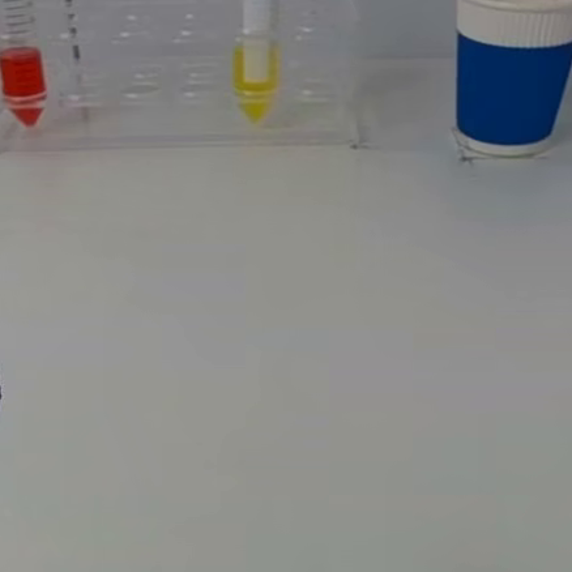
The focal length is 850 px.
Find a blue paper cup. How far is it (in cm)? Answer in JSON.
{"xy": [521, 9], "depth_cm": 45.4}
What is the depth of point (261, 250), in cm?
43.5
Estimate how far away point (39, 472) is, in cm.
31.1
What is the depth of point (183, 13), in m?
0.65
